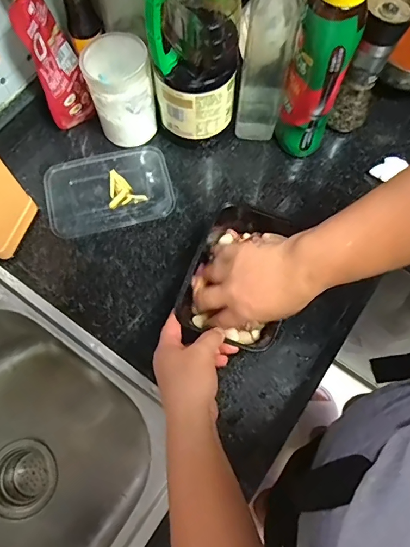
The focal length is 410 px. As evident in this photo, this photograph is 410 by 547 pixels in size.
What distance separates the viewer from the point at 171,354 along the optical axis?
40.0 centimetres

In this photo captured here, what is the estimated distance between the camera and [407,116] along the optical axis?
63.0 centimetres

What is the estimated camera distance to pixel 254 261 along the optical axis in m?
0.391

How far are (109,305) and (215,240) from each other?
0.515 feet

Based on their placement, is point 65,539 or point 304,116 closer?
point 304,116

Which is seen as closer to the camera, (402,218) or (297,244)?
(402,218)

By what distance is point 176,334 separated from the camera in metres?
0.434

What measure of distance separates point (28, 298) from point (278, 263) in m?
0.332

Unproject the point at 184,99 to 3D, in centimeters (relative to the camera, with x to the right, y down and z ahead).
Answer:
(-2.6, -21.5, 51.1)

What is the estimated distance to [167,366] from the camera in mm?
390

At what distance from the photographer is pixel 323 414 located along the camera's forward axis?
3.835 ft

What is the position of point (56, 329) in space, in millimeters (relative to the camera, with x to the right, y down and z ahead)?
(-186, 70, 519)

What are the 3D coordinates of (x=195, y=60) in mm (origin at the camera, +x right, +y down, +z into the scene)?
(-11, -243, 472)

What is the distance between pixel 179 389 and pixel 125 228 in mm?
269

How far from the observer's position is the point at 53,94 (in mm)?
551

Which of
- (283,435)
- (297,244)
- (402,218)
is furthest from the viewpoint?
(283,435)

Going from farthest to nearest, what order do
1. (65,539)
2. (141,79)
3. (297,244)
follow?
(65,539) > (141,79) > (297,244)

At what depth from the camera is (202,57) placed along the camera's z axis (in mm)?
466

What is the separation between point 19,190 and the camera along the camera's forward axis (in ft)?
1.670

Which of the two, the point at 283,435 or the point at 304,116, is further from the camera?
the point at 304,116

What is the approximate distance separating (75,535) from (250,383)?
42.5 cm

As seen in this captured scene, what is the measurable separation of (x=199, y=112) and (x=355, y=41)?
0.194 meters

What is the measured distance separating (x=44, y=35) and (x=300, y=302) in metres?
0.442
